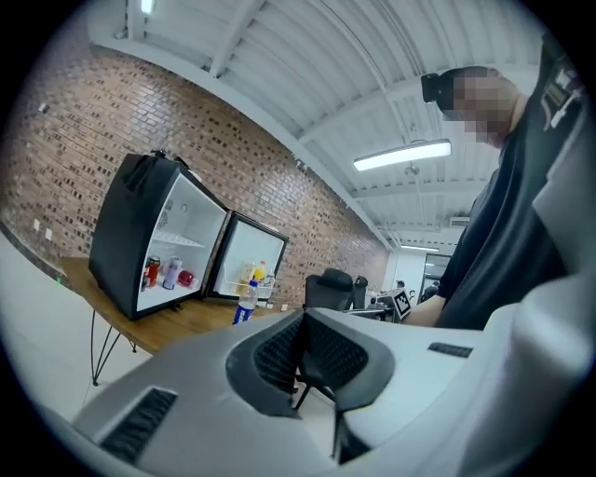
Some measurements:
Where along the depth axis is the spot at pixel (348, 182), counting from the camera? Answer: 273.2 cm
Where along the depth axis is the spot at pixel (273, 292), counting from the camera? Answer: 181.5 cm
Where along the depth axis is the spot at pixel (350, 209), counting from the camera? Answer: 288.1 cm
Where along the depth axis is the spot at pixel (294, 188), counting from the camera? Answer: 190.2 cm
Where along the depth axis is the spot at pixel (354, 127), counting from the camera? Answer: 152.8 cm
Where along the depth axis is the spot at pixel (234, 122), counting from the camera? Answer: 126.4 cm
